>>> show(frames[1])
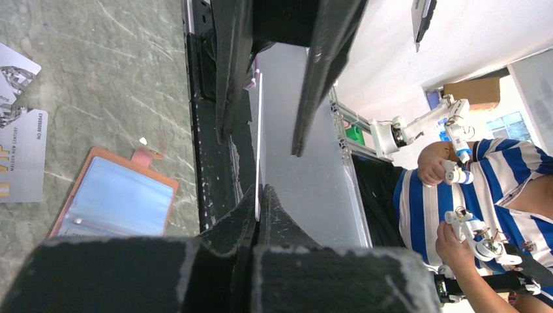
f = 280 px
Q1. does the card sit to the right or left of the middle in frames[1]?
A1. Left.

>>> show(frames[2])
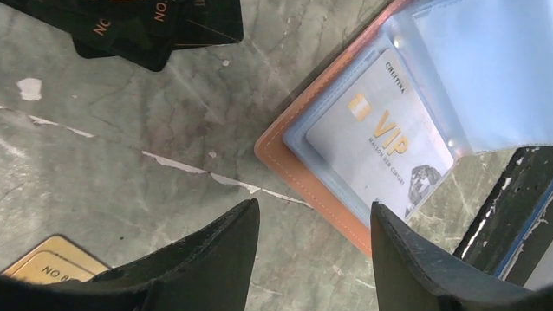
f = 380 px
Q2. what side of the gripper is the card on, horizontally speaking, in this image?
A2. Right.

